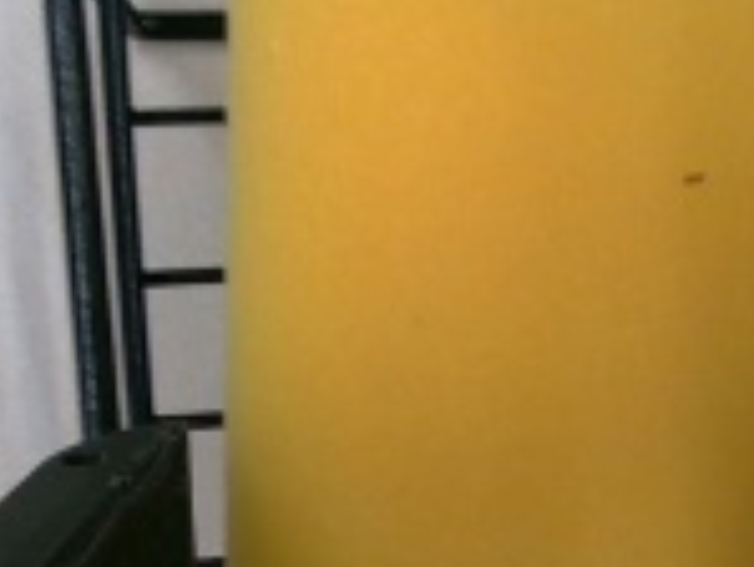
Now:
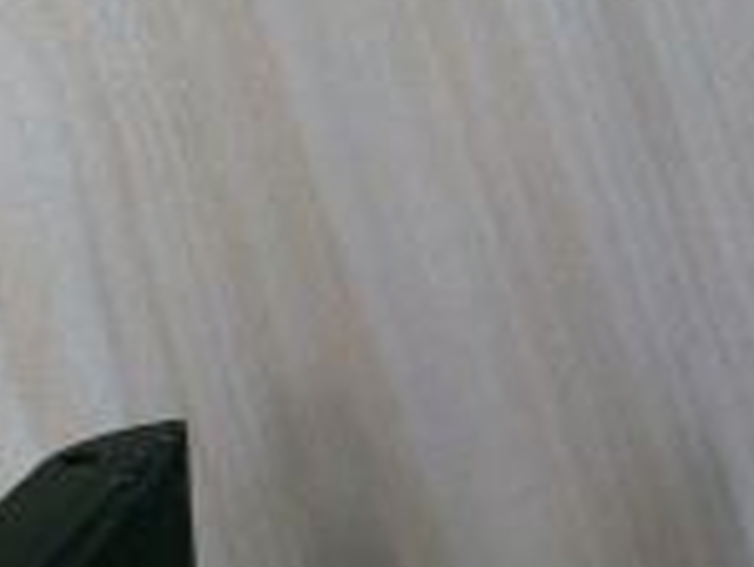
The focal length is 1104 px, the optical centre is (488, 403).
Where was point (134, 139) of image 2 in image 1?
out of view
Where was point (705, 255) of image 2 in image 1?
out of view
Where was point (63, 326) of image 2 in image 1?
out of view
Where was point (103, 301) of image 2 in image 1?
out of view
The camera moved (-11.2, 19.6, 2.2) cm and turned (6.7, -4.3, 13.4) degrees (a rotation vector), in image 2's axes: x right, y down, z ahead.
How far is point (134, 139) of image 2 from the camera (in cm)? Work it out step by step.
Match in image 1: out of view, so can't triangulate
Depth ≈ 12.9 cm
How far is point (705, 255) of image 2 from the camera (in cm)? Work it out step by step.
Match in image 1: out of view, so can't triangulate
Depth ≈ 13.6 cm
